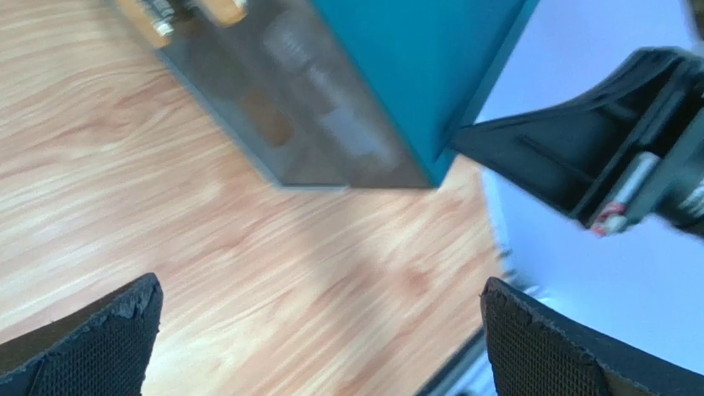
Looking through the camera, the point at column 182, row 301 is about 38.4 centimetres away.
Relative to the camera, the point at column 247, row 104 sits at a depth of 36.1 centimetres.
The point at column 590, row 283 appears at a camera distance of 71.7 centimetres.
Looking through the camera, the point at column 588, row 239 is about 69.2 centimetres away.
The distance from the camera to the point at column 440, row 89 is 33.6 centimetres.
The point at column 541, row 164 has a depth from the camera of 31.0 centimetres.
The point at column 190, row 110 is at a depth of 38.9 centimetres.
